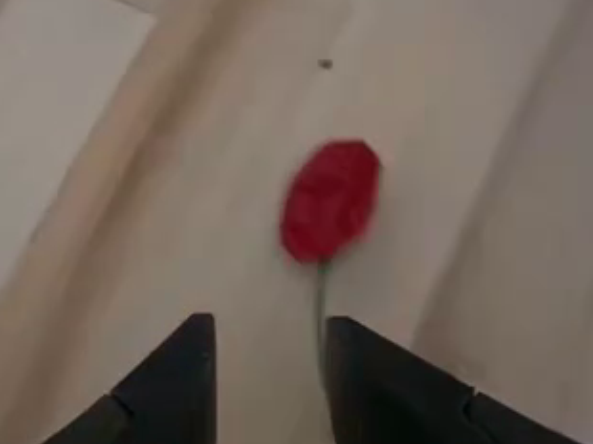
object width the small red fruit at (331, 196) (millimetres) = 20
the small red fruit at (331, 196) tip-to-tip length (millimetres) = 32
